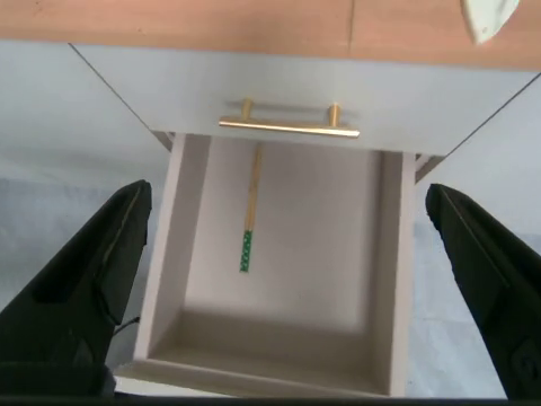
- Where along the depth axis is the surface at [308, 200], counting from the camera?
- Its depth is about 66.5 cm.
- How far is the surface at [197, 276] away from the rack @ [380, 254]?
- I can't find the rack in this picture.
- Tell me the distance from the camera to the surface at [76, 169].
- Roughly 78.6 cm.
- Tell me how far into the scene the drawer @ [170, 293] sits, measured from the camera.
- Roughly 58.7 cm from the viewpoint.
